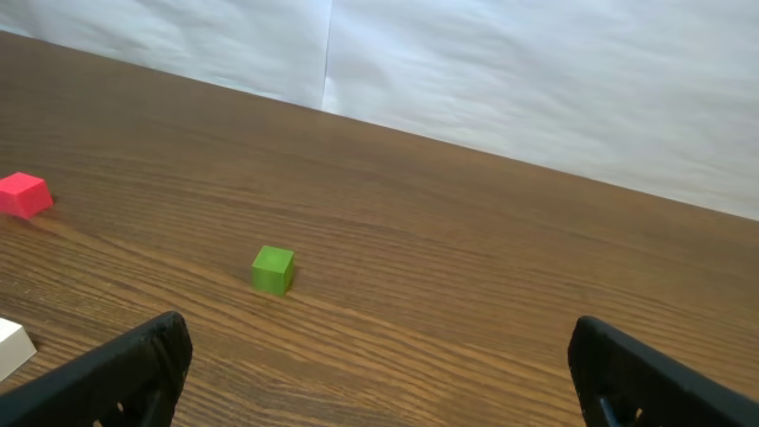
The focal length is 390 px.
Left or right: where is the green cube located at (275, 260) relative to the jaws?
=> left
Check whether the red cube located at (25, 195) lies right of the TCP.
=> no
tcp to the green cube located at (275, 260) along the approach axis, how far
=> roughly 0.186 m
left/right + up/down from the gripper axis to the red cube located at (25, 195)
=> left 0.306 m and down 0.066 m
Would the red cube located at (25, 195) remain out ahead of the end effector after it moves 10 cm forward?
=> yes
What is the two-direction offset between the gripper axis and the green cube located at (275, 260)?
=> left 0.086 m and down 0.106 m
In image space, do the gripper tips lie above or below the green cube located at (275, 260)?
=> below
